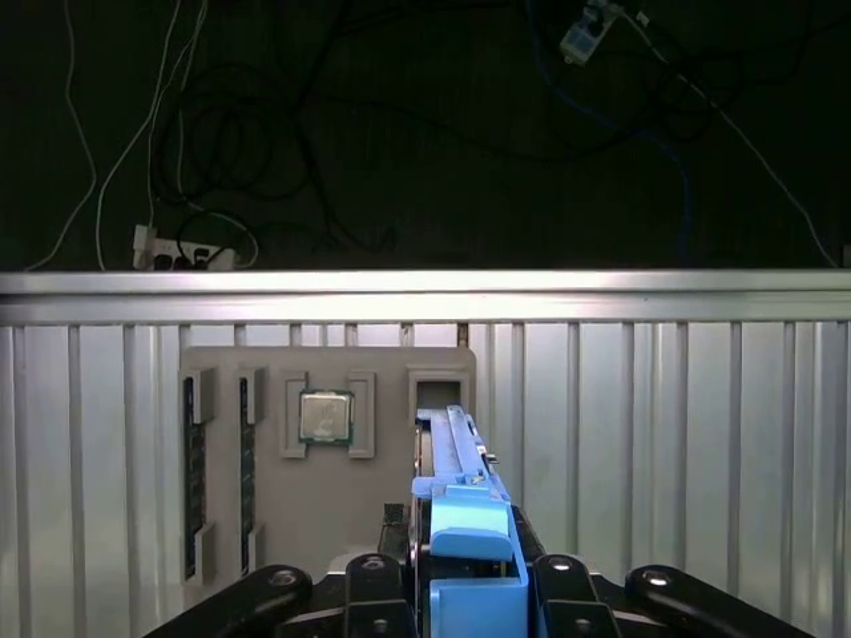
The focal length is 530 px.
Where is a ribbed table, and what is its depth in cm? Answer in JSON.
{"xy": [665, 439], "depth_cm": 38.2}
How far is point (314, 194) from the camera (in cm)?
119.6
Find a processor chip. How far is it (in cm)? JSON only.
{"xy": [325, 416], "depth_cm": 35.6}
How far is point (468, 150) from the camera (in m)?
1.20
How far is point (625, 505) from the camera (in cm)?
38.3
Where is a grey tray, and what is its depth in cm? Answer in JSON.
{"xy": [266, 367], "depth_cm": 36.6}
